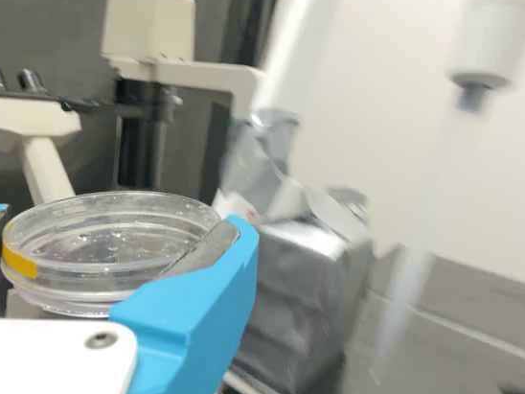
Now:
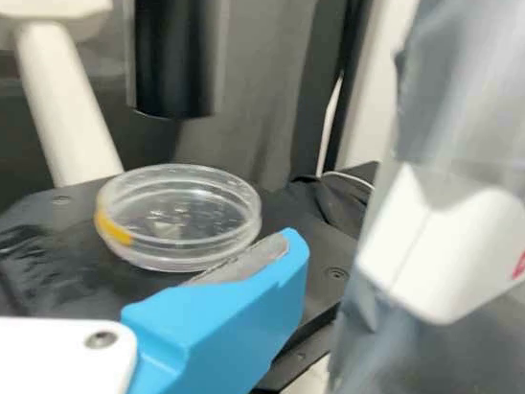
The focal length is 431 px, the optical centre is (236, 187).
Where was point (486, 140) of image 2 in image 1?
[232, 184]
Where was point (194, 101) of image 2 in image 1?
[147, 181]
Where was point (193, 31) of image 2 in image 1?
[148, 151]
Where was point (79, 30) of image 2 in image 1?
[59, 142]
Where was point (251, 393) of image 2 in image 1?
hidden
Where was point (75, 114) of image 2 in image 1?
[61, 192]
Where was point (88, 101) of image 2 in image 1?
[68, 185]
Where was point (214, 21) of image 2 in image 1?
[157, 147]
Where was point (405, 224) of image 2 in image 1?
[218, 205]
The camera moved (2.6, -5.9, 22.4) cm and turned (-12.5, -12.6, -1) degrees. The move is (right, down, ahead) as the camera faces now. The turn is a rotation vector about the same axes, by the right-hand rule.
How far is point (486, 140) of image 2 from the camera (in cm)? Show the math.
Match in image 1: (232, 184)
Lens distortion: small
With the camera's turn undone = (232, 184) rotated by (12.5, 12.6, 1) degrees = (331, 88)
Parallax in x = 331 - 486 = -155 px
Pixels from centre = 331 - 236 = 95 px
Depth = (focal length · move right - pixels from centre · move ahead) / parallax = (431 · 2.6 - 95 · 22.4) / (-155) = (1120.6 - 2128) / (-155) = -1007.4 / (-155) = 6.5 cm
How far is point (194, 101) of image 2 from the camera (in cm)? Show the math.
Match in image 1: (147, 181)
Lens distortion: small
With the camera's turn undone = (147, 181) rotated by (12.5, 12.6, 1) degrees = (243, 85)
Parallax in x = 243 - 194 = 49 px
Pixels from centre = 243 - 236 = 7 px
Depth = (focal length · move right - pixels from centre · move ahead) / parallax = (431 · 2.6 - 7 · 22.4) / 49 = (1120.6 - 156.8) / 49 = 963.8 / 49 = 19.7 cm
